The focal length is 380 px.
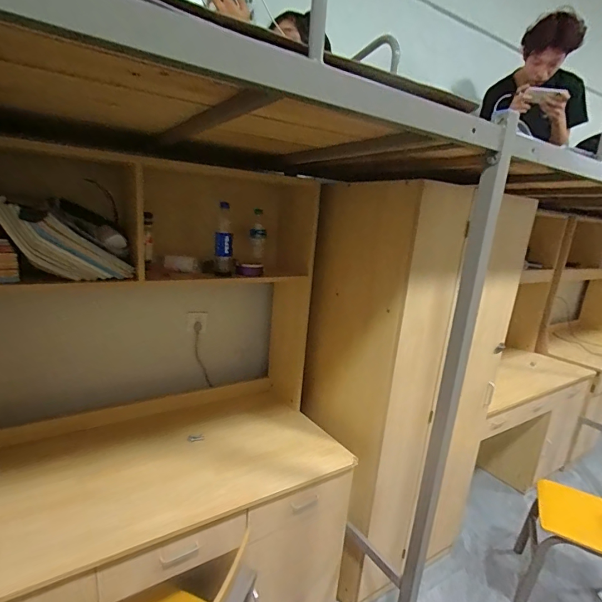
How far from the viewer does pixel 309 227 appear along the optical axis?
4.835 feet

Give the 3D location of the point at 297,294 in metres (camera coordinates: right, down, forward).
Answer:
(-0.015, -0.024, 1.462)

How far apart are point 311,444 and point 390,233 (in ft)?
2.424

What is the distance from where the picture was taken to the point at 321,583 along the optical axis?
1.241 metres

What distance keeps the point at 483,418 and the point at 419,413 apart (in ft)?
1.551

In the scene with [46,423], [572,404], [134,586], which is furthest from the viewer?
[572,404]

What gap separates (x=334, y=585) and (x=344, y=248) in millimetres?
1164

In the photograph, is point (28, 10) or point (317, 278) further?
point (317, 278)

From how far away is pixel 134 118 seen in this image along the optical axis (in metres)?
0.835

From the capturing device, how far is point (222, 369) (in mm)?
1580

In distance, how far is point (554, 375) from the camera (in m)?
2.069

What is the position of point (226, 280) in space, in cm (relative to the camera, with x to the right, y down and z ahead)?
(-24.0, -6.5, 122.4)

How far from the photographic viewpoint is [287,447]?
4.095 feet

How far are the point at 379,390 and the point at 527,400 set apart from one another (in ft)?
2.992

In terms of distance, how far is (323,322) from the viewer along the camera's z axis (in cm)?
144.2

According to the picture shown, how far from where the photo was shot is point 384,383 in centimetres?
132.4

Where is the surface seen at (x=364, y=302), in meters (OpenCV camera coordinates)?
(0.211, 0.009, 1.289)

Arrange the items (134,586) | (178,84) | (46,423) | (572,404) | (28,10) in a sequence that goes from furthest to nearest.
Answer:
(572,404) > (46,423) > (134,586) > (178,84) > (28,10)

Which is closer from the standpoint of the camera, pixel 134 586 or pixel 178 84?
pixel 178 84

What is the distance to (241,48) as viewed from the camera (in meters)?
0.553

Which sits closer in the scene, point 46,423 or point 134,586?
point 134,586

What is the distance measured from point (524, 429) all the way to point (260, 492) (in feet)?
5.840

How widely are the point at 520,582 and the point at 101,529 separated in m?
1.634
